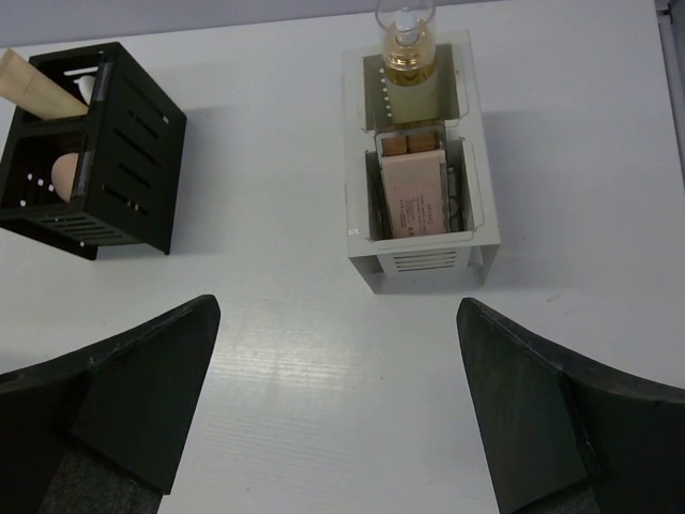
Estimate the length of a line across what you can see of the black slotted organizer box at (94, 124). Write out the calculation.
Physical size ≈ 23.4 cm
Endpoints: (78, 255), (105, 44)
Apparent size = √((105 - 78)² + (255 - 44)²) = 213 px
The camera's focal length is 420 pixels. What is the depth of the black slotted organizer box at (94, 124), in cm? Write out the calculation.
Depth = focal length · physical size / apparent size = 420 · 23.4 / 213 = 46.1 cm
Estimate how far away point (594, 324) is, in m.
0.376
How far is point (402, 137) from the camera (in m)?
0.305
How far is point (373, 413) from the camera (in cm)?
39.0
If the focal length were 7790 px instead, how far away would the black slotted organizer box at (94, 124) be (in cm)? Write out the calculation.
Depth = focal length · physical size / apparent size = 7790 · 23.4 / 213 = 855.8 cm
